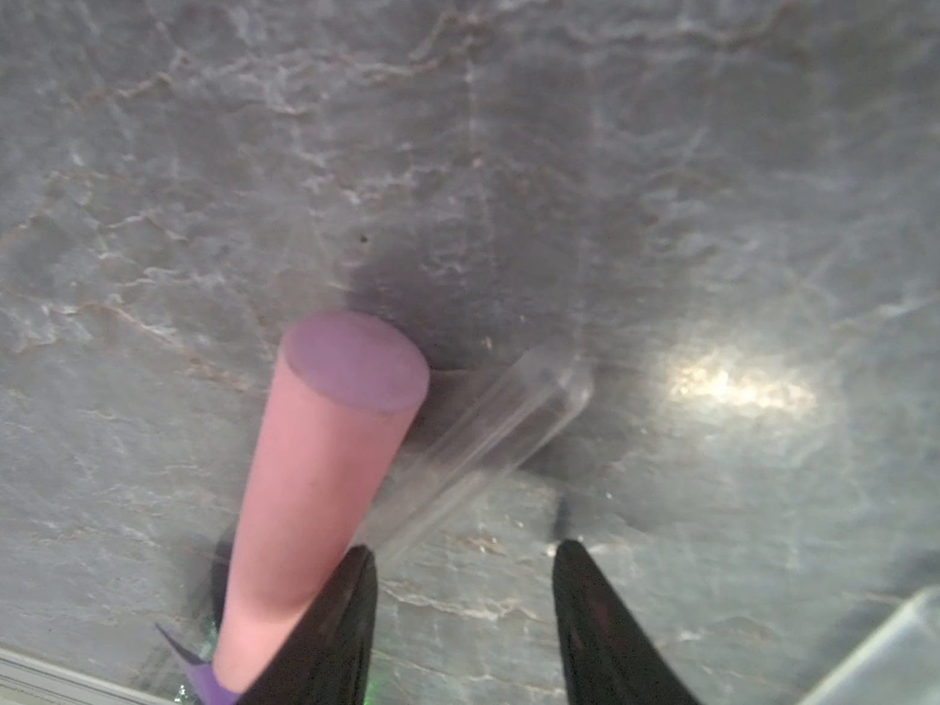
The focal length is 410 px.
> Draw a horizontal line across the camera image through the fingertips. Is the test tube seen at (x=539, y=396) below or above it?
Above.
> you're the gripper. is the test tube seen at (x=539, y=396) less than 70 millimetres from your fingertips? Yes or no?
Yes.
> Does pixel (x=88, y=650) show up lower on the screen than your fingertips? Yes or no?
Yes.
